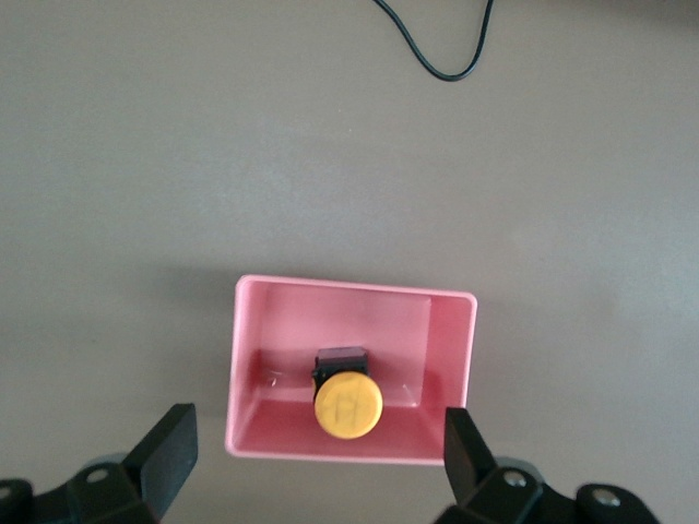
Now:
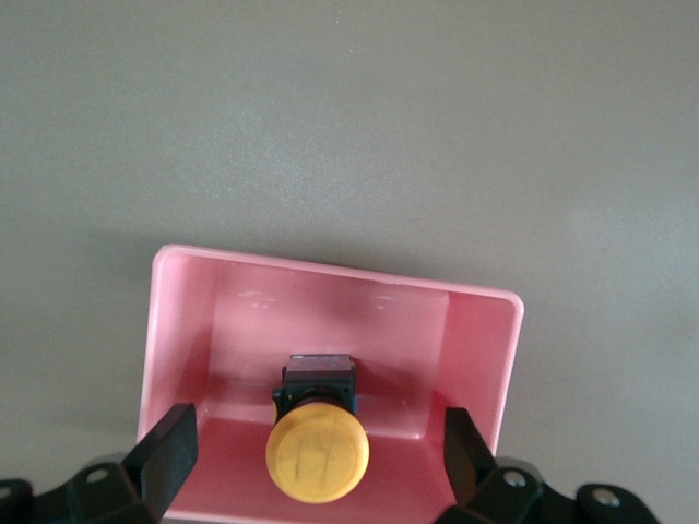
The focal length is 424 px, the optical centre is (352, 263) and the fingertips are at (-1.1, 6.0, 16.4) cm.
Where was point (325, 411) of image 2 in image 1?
[352, 376]
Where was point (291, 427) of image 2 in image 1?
[330, 387]
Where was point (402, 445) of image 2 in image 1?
[404, 411]
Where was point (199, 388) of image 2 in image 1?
[255, 378]
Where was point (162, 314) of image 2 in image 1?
[242, 322]
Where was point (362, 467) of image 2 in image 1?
[378, 411]
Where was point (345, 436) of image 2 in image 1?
[366, 391]
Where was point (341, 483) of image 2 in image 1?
[365, 423]
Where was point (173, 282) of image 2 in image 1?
[246, 300]
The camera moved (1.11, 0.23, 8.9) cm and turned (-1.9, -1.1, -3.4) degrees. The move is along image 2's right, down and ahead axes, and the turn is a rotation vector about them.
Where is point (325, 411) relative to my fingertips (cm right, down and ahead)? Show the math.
Match in image 1: (352, 376)
Lens distortion: small
Corrected for the turn = (352, 376) rotated by (1.9, 1.1, 3.4) degrees = (354, 361)
Disparity in y = 361 - 411 = -50 px
Pixels from centre = 361 - 263 = 98 px
Depth = (focal length * move down - pixels from centre * move ahead) / disparity = (424 * 0.23 - 98 * 8.9) / (-50) = (97.52 - 872.2) / (-50) = -774.68 / (-50) = 15.5 cm
Right of the camera = (x - centre x) * depth / focal length = (325 - 352) * 15.5 / 424 = -1.0 cm
Down from the camera = (y - centre y) * depth / focal length = (411 - 263) * 15.5 / 424 = 5.4 cm
Offset = (right, down, depth) - fingertips = (-1.0, 5.4, 15.5) - (-1.1, 6.0, 16.4) = (0.1, -0.6, -0.9) cm
Is that point where the fingertips would close? yes
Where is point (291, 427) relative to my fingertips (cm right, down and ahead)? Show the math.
Match in image 1: (330, 387)
Lens distortion: small
Corrected for the turn = (330, 387) rotated by (1.9, 1.1, 3.4) degrees = (331, 371)
Disparity in y = 371 - 427 = -56 px
Pixels from centre = 371 - 263 = 108 px
Depth = (focal length * move down - pixels from centre * move ahead) / disparity = (424 * 0.23 - 108 * 8.9) / (-56) = (97.52 - 961.2) / (-56) = -863.68 / (-56) = 15.4 cm
Right of the camera = (x - centre x) * depth / focal length = (291 - 352) * 15.4 / 424 = -2.2 cm
Down from the camera = (y - centre y) * depth / focal length = (427 - 263) * 15.4 / 424 = 6.0 cm
Offset = (right, down, depth) - fingertips = (-2.2, 6.0, 15.4) - (-1.1, 6.0, 16.4) = (-1.1, 0.0, -1.0) cm
Is that point where the fingertips would close? yes
